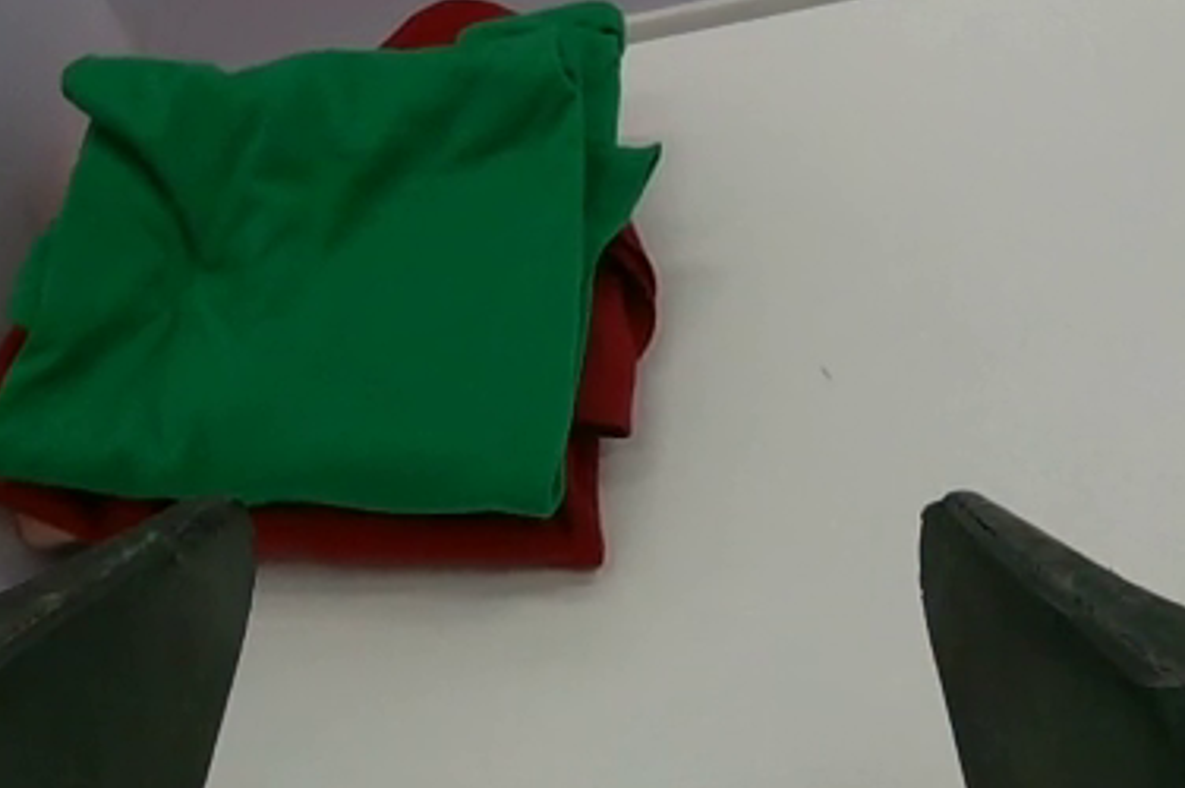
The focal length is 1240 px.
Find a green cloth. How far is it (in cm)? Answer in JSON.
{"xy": [307, 282], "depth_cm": 43.4}
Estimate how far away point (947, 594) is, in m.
0.138
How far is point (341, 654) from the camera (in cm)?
42.1
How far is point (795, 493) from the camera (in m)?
0.435
